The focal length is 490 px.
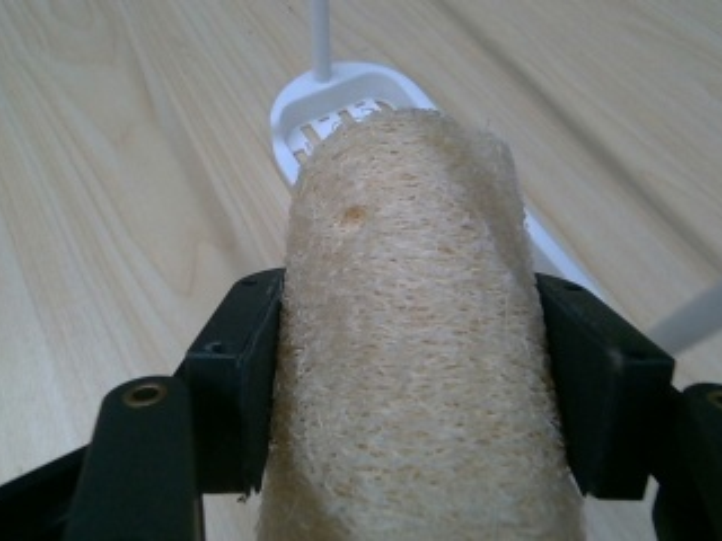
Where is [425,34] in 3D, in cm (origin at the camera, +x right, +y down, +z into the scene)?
(3.3, -12.0, 24.8)

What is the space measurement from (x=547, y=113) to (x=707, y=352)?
0.392 feet

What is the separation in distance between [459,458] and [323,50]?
17.5 cm

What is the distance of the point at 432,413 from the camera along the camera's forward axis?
0.217 ft

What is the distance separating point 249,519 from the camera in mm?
136

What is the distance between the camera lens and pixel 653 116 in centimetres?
22.7

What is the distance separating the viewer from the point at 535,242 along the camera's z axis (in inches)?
7.09

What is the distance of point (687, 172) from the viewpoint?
212mm

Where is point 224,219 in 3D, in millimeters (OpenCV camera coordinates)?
(-54, -20, 192)

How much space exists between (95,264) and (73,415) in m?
0.06

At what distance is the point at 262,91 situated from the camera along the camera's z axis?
8.88 inches

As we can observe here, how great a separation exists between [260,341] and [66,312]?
13.2 cm

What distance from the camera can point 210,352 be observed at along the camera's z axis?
0.222 feet

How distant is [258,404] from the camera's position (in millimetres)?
74

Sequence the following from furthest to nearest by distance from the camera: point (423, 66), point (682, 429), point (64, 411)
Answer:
1. point (423, 66)
2. point (64, 411)
3. point (682, 429)

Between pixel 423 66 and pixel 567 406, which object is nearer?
pixel 567 406

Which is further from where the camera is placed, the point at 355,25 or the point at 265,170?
the point at 355,25
